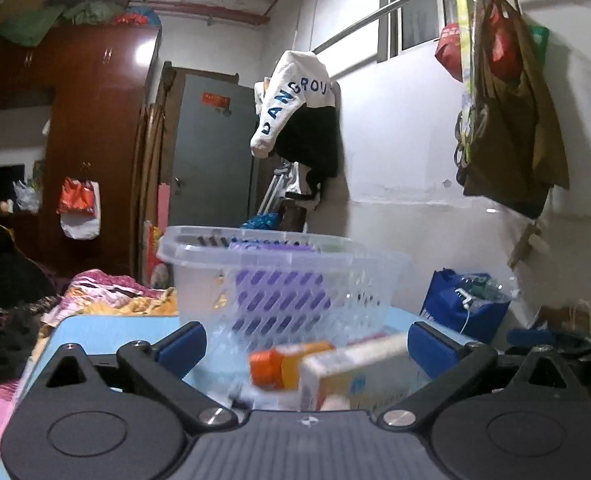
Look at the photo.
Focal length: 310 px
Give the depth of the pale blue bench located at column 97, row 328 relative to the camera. 13.1 inches.
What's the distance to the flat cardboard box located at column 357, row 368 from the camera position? 8.1 inches.
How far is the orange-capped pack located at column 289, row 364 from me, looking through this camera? 10.1 inches.
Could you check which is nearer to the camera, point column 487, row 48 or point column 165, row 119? Point column 487, row 48.
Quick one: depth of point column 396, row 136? 47.2 inches.
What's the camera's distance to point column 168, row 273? 101.1 inches.
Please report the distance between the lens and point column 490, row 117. 21.6 inches.
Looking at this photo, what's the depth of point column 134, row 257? 91.0 inches.
